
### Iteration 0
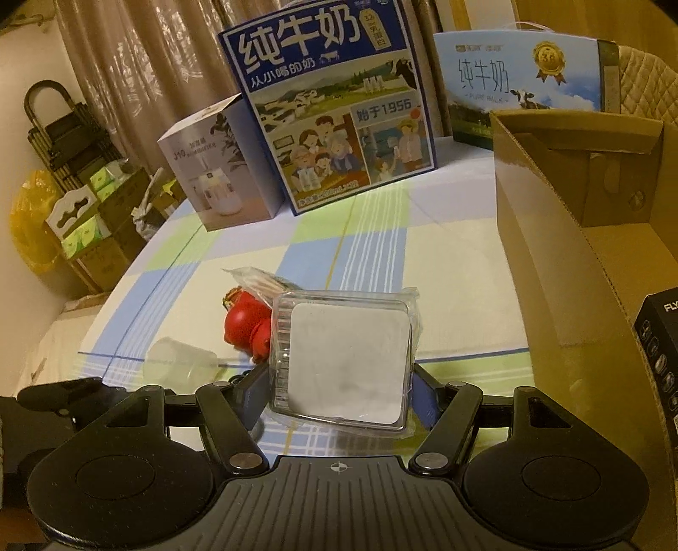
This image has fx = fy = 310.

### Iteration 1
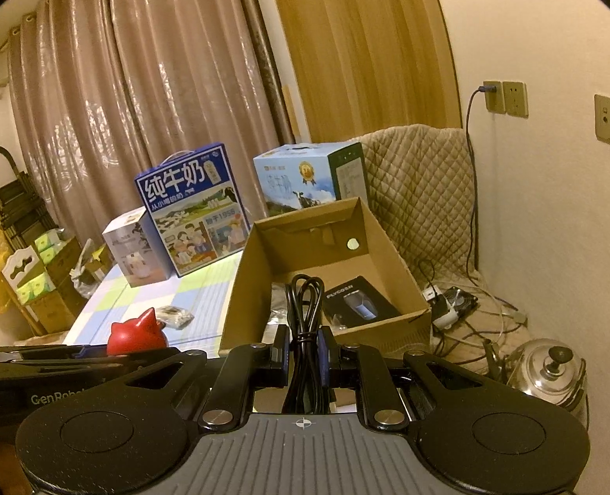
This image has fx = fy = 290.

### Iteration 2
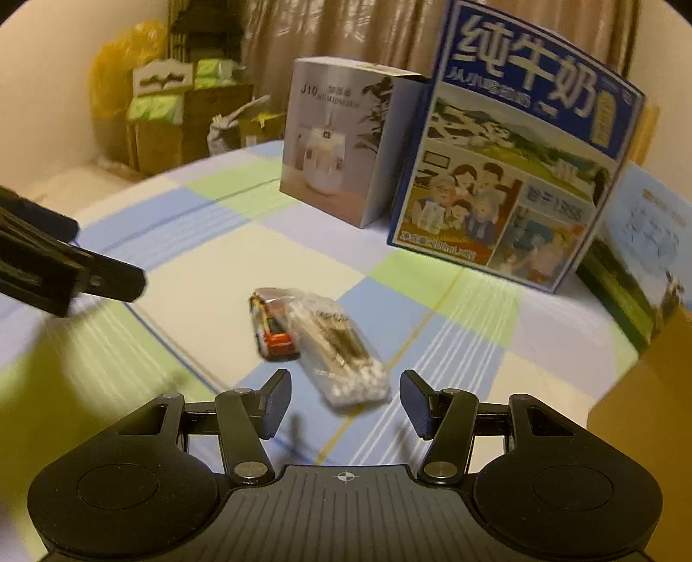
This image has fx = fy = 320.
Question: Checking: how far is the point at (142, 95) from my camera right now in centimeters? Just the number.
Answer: 85.1

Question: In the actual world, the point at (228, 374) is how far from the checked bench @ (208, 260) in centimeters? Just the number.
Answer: 13.0

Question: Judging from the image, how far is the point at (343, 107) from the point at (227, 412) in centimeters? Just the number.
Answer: 32.4

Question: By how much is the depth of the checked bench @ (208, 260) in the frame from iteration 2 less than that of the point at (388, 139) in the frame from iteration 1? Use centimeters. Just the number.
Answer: 49.3

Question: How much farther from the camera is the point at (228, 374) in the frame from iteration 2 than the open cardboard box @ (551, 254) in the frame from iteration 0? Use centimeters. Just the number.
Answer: 6.9

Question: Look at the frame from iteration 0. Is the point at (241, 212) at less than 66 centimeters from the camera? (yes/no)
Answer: yes

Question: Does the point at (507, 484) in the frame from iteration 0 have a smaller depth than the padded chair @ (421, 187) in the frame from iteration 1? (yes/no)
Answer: yes

